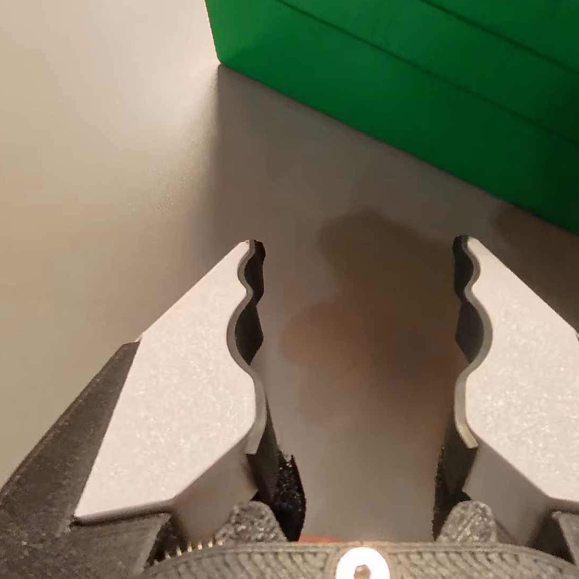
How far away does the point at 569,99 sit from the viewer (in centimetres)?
14.3

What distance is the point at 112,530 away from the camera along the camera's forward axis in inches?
2.53

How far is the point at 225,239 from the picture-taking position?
0.190 metres

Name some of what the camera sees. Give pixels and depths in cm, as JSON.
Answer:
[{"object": "tabletop", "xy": [16, 163], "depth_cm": 20.1}]

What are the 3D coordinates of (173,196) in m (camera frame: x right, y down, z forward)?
(-0.047, -0.040, 0.198)

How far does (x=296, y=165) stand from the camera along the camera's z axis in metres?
0.210

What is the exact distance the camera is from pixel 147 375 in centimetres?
8.9

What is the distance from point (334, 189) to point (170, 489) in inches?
6.41

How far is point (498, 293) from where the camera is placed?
3.81 inches

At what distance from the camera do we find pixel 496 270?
0.106 m

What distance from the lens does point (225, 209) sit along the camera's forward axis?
0.197 m

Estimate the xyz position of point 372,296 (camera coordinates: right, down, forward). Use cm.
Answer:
(3.8, 0.3, 18.1)
